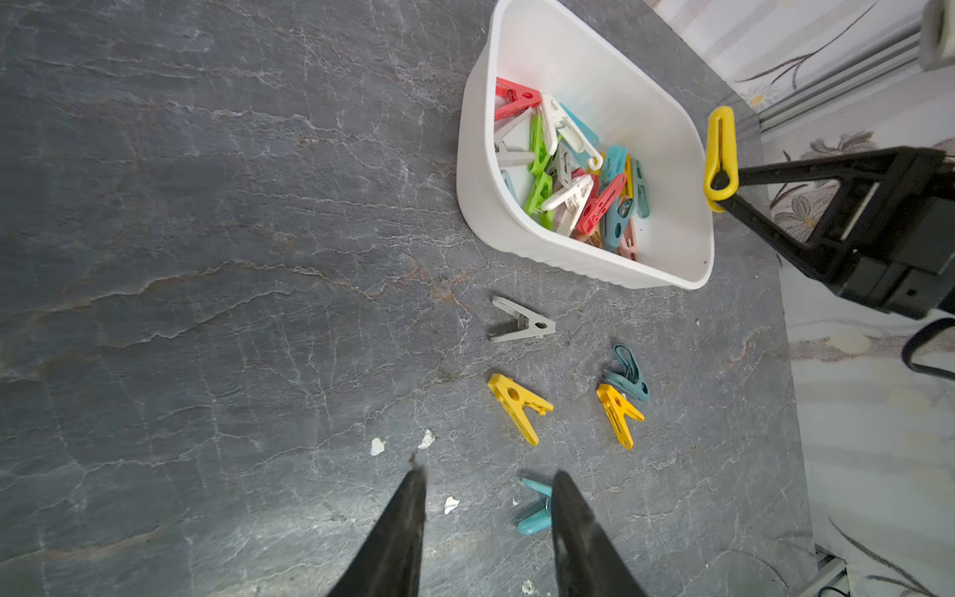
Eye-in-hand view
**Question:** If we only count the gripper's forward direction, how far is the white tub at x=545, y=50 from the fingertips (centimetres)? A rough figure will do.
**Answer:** approximately 24 centimetres

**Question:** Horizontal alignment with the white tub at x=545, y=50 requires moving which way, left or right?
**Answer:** right

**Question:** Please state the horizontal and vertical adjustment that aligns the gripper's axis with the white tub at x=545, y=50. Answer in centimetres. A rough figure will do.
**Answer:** right by 5 centimetres, up by 13 centimetres

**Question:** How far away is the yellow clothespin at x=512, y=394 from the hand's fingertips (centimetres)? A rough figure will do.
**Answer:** approximately 14 centimetres

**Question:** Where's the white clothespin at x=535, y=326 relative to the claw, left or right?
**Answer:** right

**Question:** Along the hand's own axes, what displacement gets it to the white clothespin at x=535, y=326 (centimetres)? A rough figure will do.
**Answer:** right by 4 centimetres, down by 4 centimetres, forward by 15 centimetres

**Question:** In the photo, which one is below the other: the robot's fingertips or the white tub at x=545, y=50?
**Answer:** the robot's fingertips

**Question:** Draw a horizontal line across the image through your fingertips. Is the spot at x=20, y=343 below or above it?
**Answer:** above

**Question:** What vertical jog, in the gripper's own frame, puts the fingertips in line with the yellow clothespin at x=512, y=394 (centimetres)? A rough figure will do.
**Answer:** down by 7 centimetres

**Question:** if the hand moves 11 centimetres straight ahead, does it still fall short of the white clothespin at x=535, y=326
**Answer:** yep

